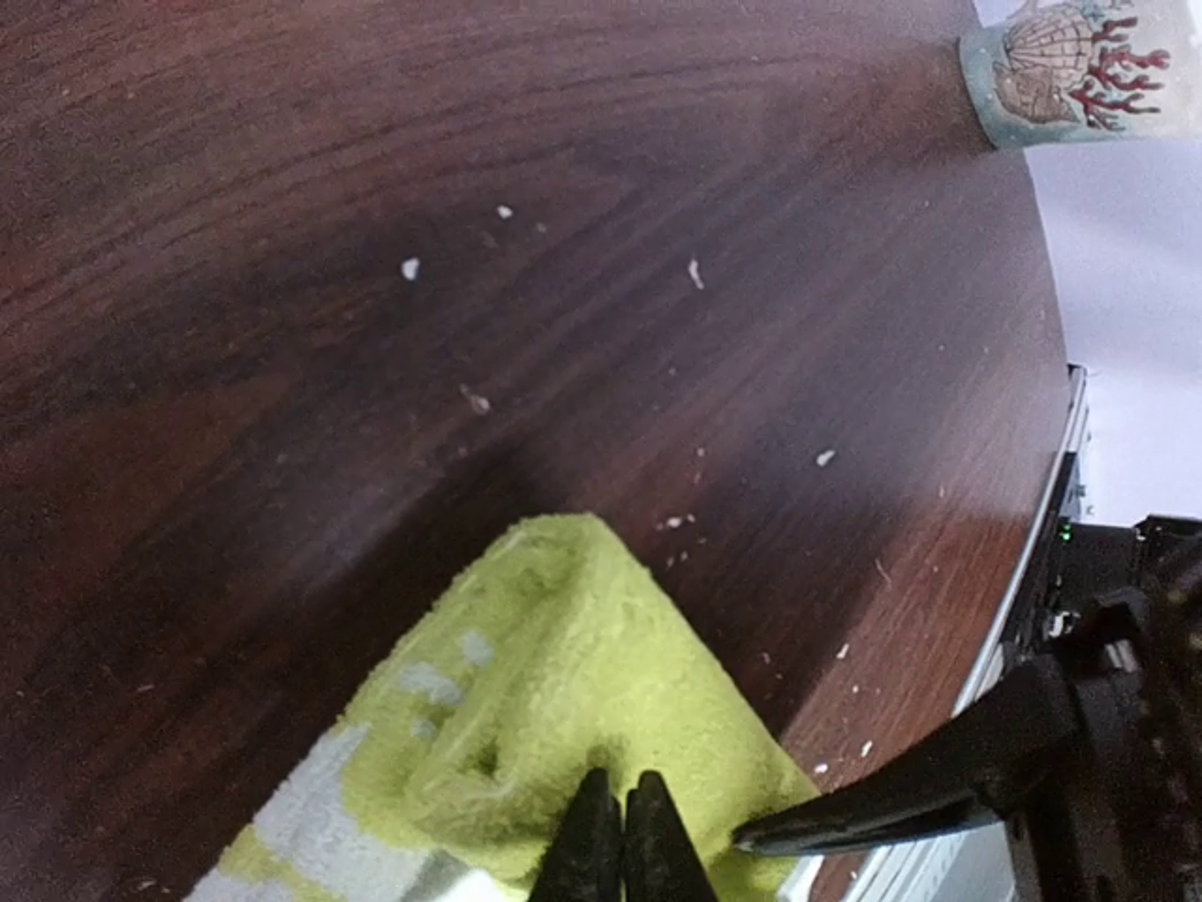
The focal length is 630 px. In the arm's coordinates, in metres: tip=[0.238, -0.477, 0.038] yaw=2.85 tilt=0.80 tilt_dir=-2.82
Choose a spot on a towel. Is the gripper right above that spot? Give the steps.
Towel: at (553, 668)
Going straight down, the gripper lands at: (530, 742)
Gap right in the picture ≈ -0.012 m (as if seen from straight overhead; perspective puts the point's pixel right of the landing spot)
Gap up in the picture ≈ 0.025 m
Picture right, in the arm's axes = (cos(yaw), sin(yaw)) = (cos(2.85), sin(2.85)) = (-0.958, 0.287)
Picture up, in the arm's axes = (-sin(yaw), cos(yaw)) = (-0.287, -0.958)
Move = gap right × picture right + gap up × picture up = -0.012 × (-0.958, 0.287) + 0.025 × (-0.287, -0.958) = (0.004, -0.027) m
Goal = tip + move = (0.238, -0.477) + (0.004, -0.027) = (0.242, -0.504) m
Distance to move = √(0.004² + (-0.027)²) = 0.027 m
Lined up (within 0.02 m)? 0.027 ≥ 0.02, so no
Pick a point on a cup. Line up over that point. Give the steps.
Cup: at (1082, 70)
Going straight down, the gripper lands at: (530, 742)
Gap right in the picture ≈ 0.258 m
Gap up in the picture ≈ 0.256 m
Picture right, in the arm's axes = (cos(yaw), sin(yaw)) = (cos(2.85), sin(2.85)) = (-0.958, 0.287)
Picture up, in the arm's axes = (-sin(yaw), cos(yaw)) = (-0.287, -0.958)
Move = gap right × picture right + gap up × picture up = 0.258 × (-0.958, 0.287) + 0.256 × (-0.287, -0.958) = (-0.321, -0.171) m
Goal = tip + move = (0.238, -0.477) + (-0.321, -0.171) = (-0.083, -0.648) m
Distance to move = √((-0.321)² + (-0.171)²) = 0.364 m
Lined up to begin with (within 0.02 m)? 0.364 ≥ 0.02, so no
